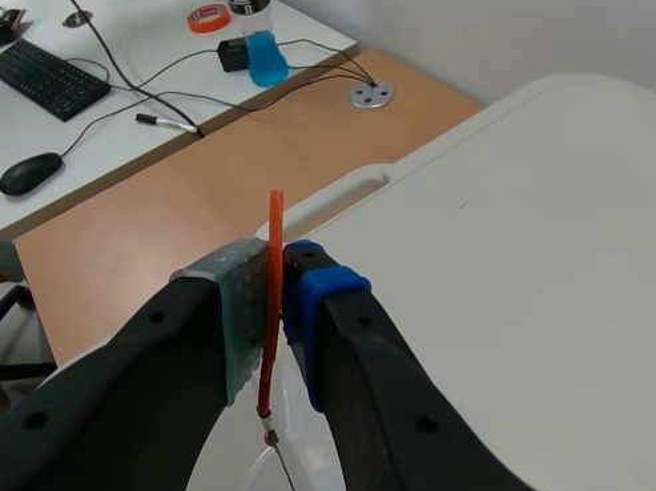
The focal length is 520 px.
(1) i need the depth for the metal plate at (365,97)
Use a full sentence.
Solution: The distance between the lens and the metal plate at (365,97) is 85.7 centimeters.
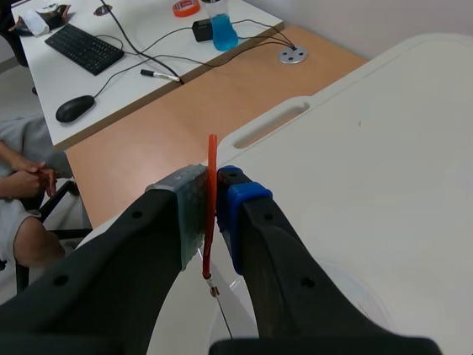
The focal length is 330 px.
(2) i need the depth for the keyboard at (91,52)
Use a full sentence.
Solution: The distance between the lens and the keyboard at (91,52) is 100.2 centimeters.
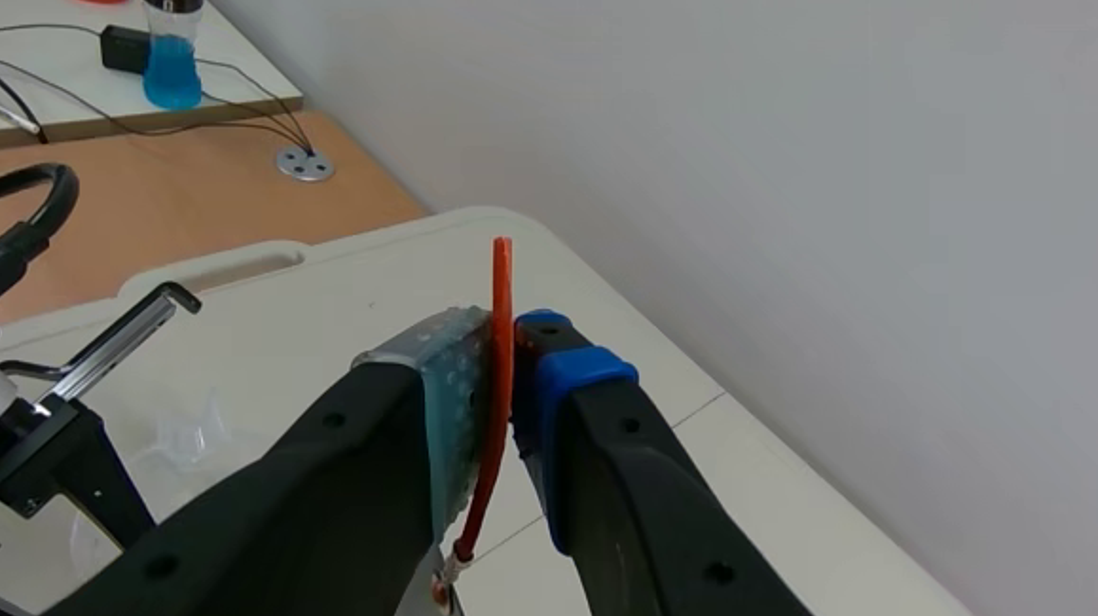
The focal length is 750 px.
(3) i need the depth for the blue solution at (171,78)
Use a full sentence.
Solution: The distance between the lens and the blue solution at (171,78) is 94.6 centimeters.
